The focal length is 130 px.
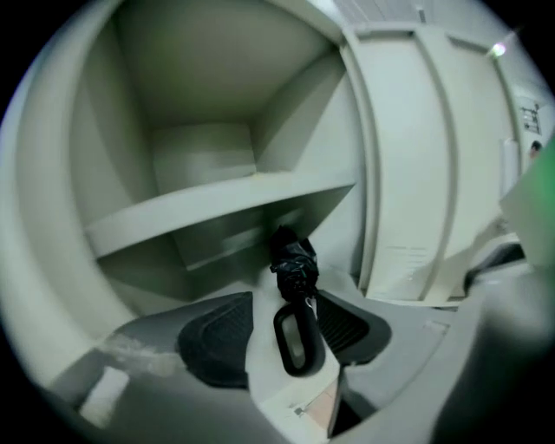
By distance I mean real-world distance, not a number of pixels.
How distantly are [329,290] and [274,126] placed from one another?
407mm

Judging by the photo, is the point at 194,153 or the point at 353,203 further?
the point at 194,153

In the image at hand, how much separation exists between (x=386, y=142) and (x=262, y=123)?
33.6 centimetres

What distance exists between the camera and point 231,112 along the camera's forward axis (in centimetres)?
28.2

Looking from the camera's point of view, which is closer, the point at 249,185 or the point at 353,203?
the point at 249,185

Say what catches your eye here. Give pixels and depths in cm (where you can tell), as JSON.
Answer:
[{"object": "black folded umbrella", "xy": [296, 263]}, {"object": "shelf", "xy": [218, 208], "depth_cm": 7.8}]

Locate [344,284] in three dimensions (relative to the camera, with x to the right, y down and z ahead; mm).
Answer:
(131, 123, 236)

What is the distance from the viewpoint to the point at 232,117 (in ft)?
1.02

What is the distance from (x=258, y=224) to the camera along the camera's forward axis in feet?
1.53

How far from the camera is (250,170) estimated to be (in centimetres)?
41.8

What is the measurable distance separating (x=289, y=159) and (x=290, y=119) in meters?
0.10

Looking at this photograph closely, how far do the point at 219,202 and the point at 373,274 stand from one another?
0.24 meters

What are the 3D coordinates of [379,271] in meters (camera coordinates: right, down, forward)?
(0.163, 0.080, 0.177)

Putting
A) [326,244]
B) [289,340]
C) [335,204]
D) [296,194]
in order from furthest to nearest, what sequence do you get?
[326,244] → [335,204] → [289,340] → [296,194]

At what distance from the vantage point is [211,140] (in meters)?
0.33

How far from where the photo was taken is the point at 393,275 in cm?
16.5

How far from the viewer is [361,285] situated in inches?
8.40

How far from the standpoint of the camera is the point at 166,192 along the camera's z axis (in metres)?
0.28
